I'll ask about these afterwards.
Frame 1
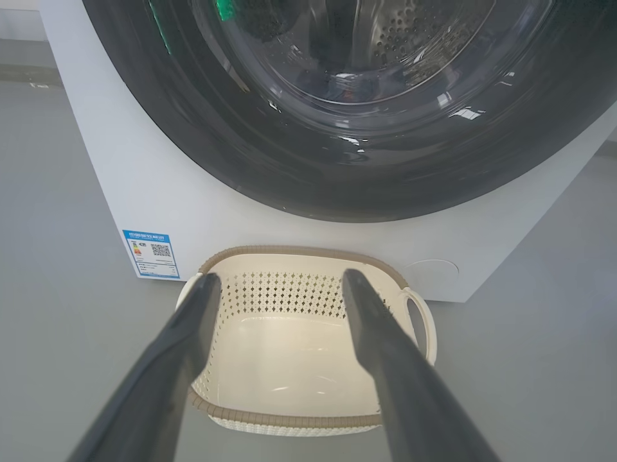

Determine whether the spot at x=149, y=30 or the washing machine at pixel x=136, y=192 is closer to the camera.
The spot at x=149, y=30
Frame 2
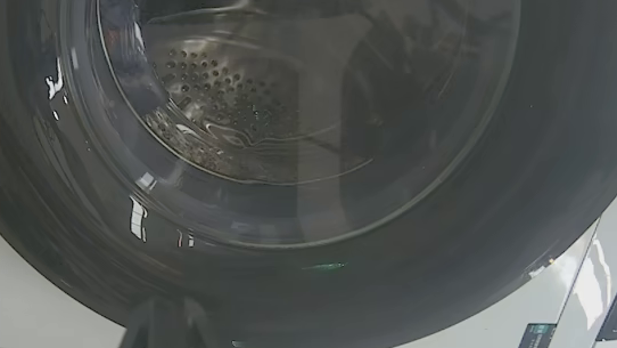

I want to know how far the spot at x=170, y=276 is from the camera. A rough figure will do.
406 mm
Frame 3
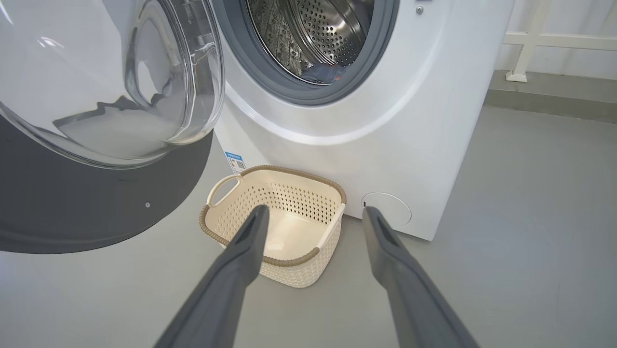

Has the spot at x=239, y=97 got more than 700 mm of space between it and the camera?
No
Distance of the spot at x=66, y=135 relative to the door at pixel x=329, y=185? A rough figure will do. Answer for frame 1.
749 mm
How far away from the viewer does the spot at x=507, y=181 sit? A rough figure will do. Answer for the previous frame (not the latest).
389 mm
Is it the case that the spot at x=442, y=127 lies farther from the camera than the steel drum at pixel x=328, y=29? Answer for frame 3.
No
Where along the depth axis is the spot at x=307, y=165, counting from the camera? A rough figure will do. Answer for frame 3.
511 mm
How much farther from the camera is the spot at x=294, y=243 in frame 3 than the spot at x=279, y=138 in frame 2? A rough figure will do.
123 mm
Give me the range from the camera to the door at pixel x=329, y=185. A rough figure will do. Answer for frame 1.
332 mm
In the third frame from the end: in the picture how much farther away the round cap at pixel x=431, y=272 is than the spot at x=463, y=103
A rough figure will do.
178 mm
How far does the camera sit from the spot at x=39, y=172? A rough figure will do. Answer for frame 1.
641 mm
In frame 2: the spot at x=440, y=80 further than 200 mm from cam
Yes
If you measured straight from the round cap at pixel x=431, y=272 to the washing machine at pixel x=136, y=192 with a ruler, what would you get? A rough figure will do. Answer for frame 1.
426 mm
